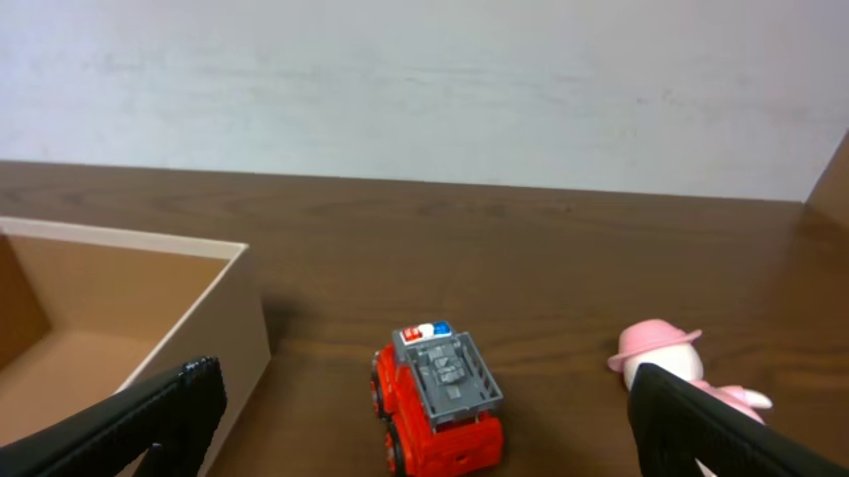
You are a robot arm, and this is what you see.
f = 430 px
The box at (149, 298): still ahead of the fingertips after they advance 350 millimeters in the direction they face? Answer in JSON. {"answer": false}
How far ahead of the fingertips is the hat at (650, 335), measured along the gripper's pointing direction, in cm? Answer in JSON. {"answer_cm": 17.2}
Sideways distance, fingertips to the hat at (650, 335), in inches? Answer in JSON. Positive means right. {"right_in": 6.3}
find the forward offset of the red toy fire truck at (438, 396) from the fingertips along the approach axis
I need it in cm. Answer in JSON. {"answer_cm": 9.9}
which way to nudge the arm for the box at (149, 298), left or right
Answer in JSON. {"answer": "left"}
